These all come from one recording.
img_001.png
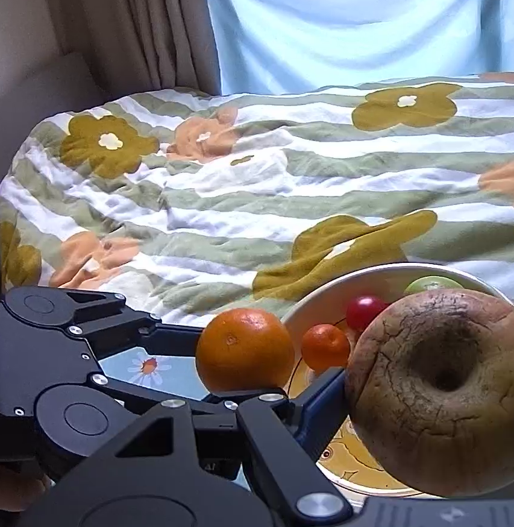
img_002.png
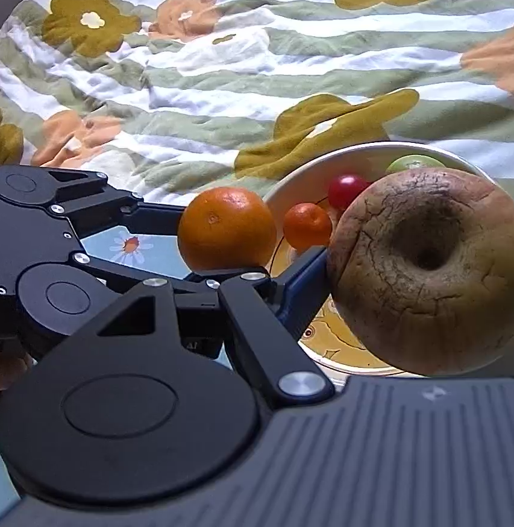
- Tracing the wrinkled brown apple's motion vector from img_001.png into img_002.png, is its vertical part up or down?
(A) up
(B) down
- A
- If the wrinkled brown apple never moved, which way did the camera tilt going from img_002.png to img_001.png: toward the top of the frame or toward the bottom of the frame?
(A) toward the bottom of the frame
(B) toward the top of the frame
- B
